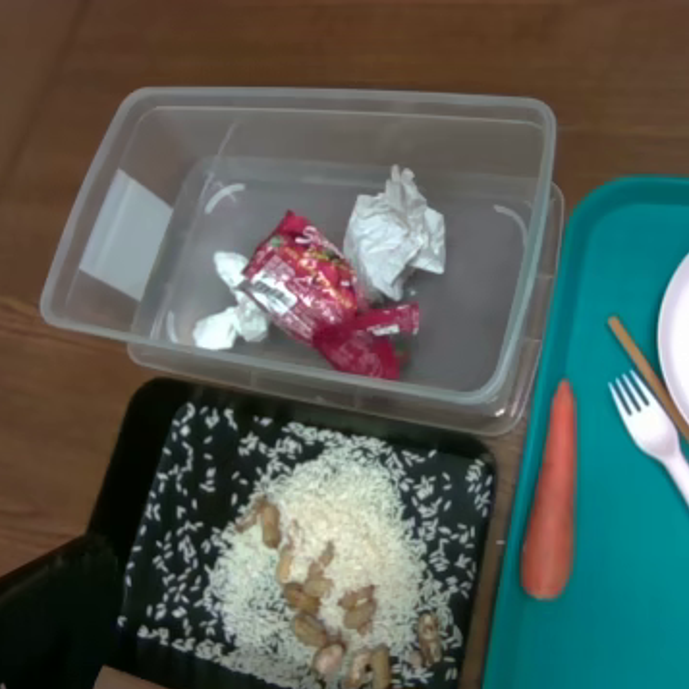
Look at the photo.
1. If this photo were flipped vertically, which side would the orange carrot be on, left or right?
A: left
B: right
B
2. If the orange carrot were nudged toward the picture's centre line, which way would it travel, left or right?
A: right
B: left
B
